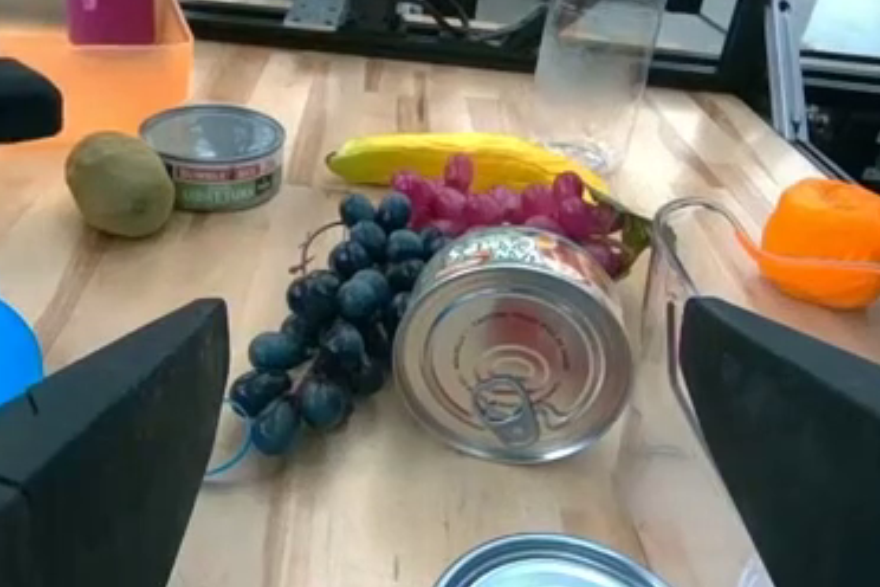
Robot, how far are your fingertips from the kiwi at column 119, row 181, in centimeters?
The kiwi at column 119, row 181 is 31.8 cm away.
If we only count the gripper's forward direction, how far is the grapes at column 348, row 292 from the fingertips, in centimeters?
About 17.8 cm.
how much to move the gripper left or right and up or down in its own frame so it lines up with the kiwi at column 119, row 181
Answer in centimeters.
You'd move 14.9 cm to the left and 7.2 cm down.
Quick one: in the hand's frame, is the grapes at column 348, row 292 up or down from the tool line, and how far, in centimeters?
Move the gripper 8.6 cm down.
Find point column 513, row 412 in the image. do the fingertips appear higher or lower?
In the image, the fingertips appear higher than point column 513, row 412.
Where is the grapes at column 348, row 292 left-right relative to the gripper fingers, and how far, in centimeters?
2.7 cm to the left, more or less.
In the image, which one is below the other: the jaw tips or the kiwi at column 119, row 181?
In the image, the jaw tips are below the kiwi at column 119, row 181.
